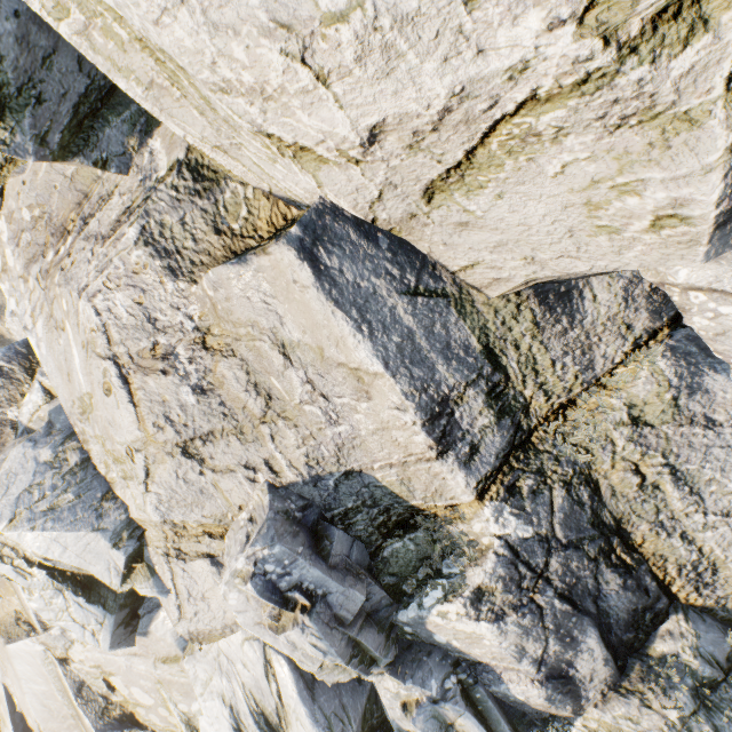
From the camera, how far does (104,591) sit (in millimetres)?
9500

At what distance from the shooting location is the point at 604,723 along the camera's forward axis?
6.94 metres

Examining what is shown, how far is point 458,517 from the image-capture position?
22.1 ft

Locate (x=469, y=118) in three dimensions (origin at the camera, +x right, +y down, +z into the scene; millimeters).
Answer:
(994, -2377, 3514)

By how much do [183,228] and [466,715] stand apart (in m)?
10.6

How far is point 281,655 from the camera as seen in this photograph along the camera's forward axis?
8172 mm

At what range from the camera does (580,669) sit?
6961 mm

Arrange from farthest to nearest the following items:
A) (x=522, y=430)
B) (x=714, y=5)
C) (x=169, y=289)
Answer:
(x=169, y=289), (x=522, y=430), (x=714, y=5)

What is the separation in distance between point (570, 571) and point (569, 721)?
336cm

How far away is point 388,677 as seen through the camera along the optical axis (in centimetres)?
752

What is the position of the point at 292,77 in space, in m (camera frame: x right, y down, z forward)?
(-0.73, -2.87, 3.64)

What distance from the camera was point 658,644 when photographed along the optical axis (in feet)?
23.4

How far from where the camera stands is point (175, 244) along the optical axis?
257 inches

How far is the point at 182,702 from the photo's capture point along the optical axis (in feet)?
34.8

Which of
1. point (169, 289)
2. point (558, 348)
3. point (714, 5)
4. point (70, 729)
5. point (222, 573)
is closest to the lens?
point (714, 5)

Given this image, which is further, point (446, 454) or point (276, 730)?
point (276, 730)

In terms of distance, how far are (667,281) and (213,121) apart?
6836 millimetres

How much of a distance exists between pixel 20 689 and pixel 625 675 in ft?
61.8

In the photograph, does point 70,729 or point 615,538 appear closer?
point 615,538

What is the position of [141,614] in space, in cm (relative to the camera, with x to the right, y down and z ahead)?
(-621, 687, 1011)

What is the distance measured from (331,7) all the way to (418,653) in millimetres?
10228

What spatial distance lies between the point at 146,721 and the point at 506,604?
1238cm

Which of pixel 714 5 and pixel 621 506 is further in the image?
pixel 621 506
